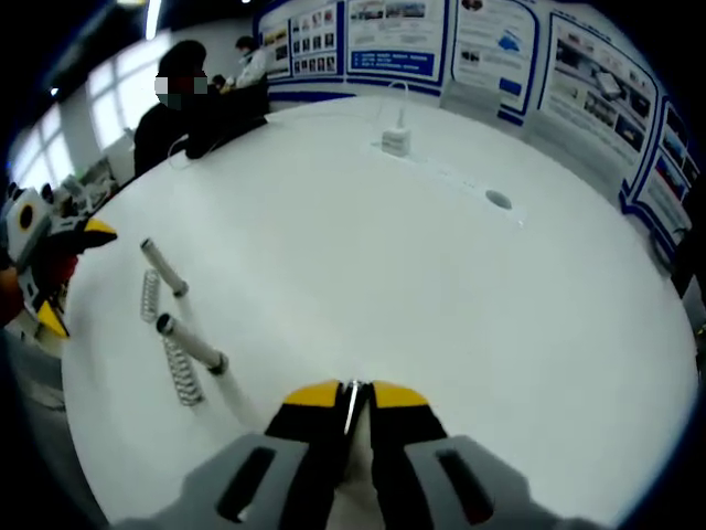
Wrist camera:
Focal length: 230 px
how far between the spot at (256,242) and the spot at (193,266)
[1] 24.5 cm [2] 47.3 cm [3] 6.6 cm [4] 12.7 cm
[3]
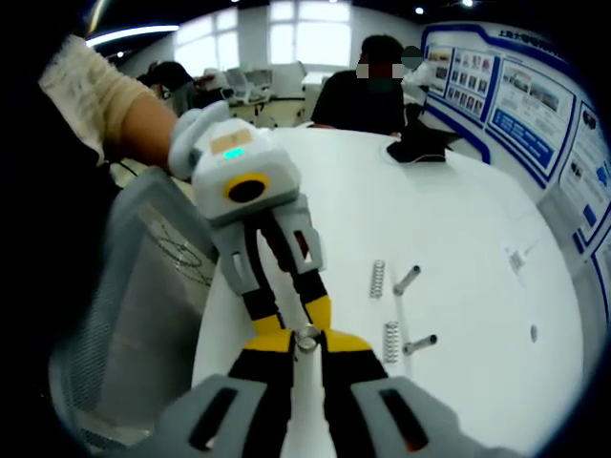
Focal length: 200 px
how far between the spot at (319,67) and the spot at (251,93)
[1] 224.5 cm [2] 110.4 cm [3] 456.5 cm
[1]
